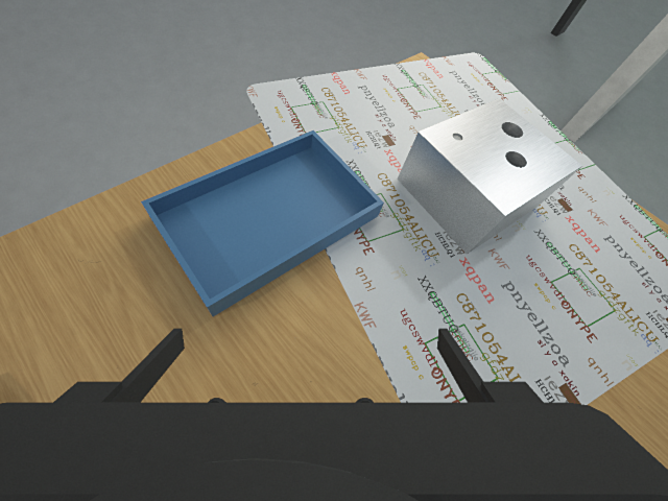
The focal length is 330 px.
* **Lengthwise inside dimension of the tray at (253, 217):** 194 millimeters
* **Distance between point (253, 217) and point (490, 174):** 246 millimeters
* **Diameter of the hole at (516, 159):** 24 millimeters
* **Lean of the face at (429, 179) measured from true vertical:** 0 degrees
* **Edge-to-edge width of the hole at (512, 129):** 26 millimeters
